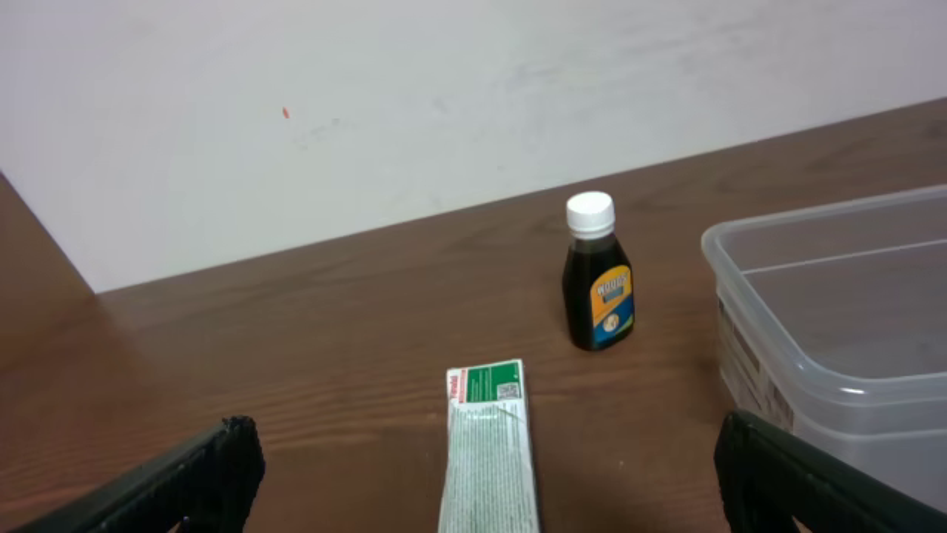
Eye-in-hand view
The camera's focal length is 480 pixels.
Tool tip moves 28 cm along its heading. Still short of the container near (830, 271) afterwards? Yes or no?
no
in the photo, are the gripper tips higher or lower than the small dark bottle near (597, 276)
lower
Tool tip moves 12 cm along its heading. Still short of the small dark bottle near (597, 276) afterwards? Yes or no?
yes
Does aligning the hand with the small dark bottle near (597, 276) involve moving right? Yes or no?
yes
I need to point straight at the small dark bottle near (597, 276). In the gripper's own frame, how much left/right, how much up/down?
right: 7.9 cm, down: 7.3 cm
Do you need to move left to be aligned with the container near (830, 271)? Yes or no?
no
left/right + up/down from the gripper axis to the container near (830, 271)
right: 20.8 cm, down: 5.3 cm
